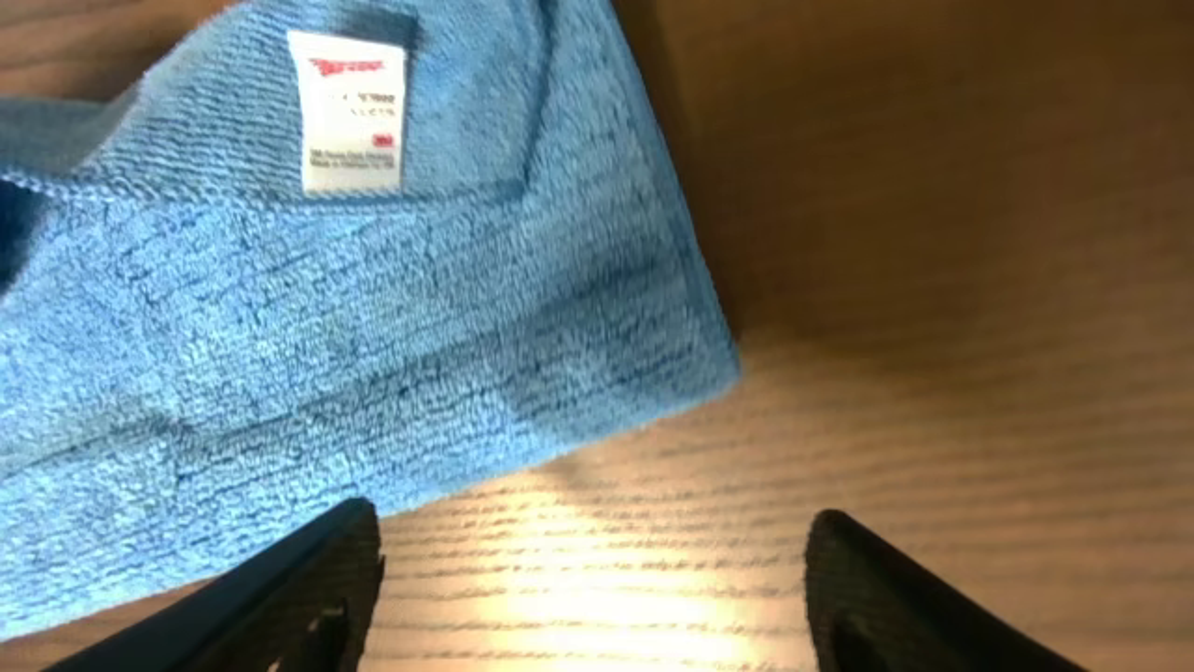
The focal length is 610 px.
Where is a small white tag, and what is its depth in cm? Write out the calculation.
Pixel: (349, 68)
Endpoints: (347, 40), (347, 191)
Size in the image = 191 - 40 = 151 px
Physical size: about 2.9 cm
Distance from the camera = focal length * physical size / size in the image = 610 * 2.9 / 151 = 11.7 cm
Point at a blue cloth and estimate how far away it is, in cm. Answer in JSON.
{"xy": [284, 351], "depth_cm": 15.4}
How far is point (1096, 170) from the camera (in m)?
0.12
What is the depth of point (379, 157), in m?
0.13
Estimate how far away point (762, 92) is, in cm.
13.1
